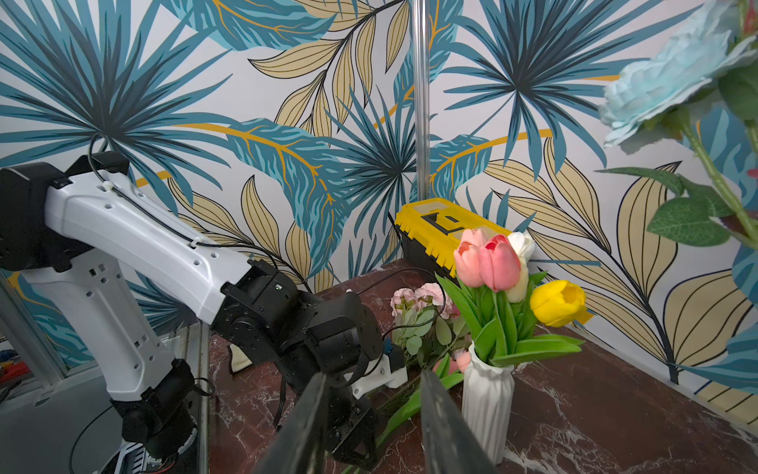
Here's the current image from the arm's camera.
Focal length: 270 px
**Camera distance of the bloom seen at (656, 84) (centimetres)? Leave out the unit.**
16.8

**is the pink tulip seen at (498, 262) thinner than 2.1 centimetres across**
no

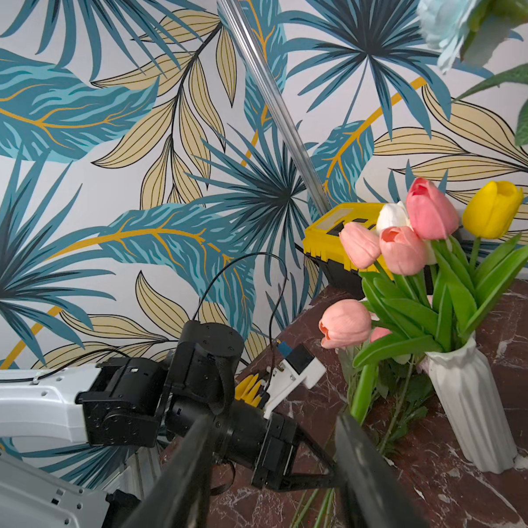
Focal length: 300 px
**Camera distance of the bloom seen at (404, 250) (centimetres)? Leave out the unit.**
23.5

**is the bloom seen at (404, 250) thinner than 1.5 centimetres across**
no

